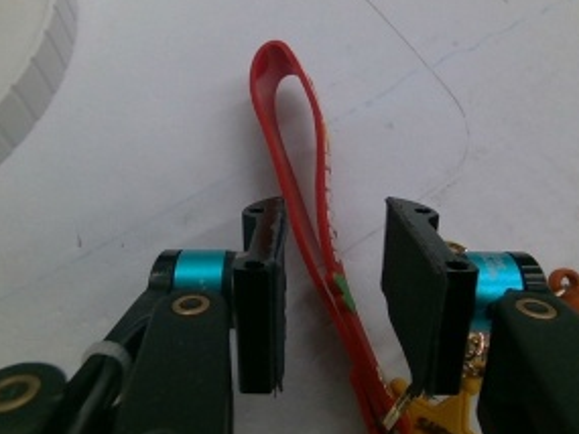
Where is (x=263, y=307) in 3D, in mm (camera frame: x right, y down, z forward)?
(-4, 15, 71)

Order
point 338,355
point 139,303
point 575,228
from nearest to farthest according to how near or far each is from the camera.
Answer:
point 139,303 < point 338,355 < point 575,228

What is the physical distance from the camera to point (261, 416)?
103 mm

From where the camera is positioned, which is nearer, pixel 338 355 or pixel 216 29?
pixel 338 355

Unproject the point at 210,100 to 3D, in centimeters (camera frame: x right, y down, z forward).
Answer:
(-2.5, -3.6, 13.7)

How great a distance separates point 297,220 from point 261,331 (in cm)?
4.8

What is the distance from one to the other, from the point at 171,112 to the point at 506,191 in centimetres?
10.7

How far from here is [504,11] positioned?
17.3 centimetres

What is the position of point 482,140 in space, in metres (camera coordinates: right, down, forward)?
(0.064, -0.025, 0.145)

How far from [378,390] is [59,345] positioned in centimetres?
7.6

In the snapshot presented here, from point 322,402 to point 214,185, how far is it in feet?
0.21

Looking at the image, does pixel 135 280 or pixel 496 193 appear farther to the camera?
pixel 496 193

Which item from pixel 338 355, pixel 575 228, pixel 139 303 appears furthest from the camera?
pixel 575 228

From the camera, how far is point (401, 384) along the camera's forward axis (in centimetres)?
11.0

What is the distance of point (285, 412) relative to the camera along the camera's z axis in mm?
104

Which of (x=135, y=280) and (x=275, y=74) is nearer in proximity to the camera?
(x=135, y=280)

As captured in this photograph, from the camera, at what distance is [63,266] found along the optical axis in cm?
11.1

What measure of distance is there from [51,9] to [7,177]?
0.05m

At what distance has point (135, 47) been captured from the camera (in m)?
0.14

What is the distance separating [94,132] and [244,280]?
8.2 centimetres

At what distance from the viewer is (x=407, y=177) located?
0.14 metres

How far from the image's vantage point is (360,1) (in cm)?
16.4

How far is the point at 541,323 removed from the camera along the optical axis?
64 millimetres
